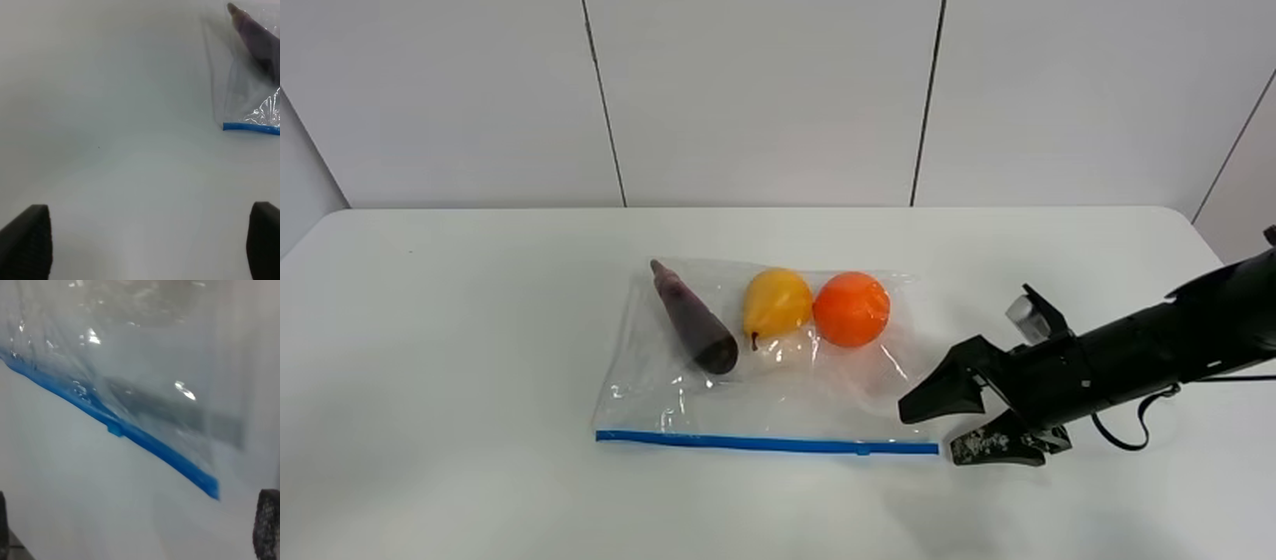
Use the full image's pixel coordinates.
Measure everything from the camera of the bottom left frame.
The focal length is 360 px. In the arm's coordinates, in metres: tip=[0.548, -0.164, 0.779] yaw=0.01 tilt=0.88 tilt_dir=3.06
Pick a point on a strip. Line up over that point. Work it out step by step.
Strip: at (109, 422)
Spot straight below the gripper: (218, 469)
Error right in the picture ~ -0.064 m
Error up in the picture ~ 0.005 m
Picture right, in the arm's axes = (cos(yaw), sin(yaw)) = (cos(0.01), sin(0.01)) = (1.000, 0.010)
Picture up, in the arm's axes = (-sin(yaw), cos(yaw)) = (-0.010, 1.000)
Move = error right * picture right + error up * picture up = -0.064 * (1.000, 0.010) + 0.005 * (-0.010, 1.000) = (-0.064, 0.004) m
Goal = tip + move = (0.548, -0.164) + (-0.064, 0.004) = (0.484, -0.160) m
Length of the move = sqrt((-0.064)**2 + 0.004**2) = 0.064 m
Already lined up (within 0.02 m)? 0.064 >= 0.02, so no
